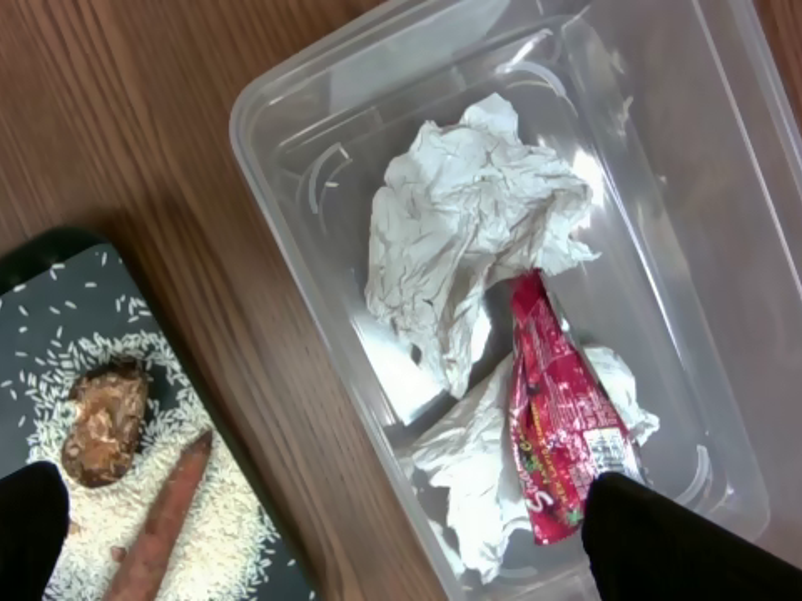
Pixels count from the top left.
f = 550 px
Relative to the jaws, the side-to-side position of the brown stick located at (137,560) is 101 millimeters to the left.
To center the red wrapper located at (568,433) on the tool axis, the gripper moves 122 millimeters to the right and 107 millimeters down.
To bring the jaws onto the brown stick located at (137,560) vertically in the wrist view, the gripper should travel 179 millimeters down.
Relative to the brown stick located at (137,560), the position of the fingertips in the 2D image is higher.
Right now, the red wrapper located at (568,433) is 218 millimeters from the gripper tips.
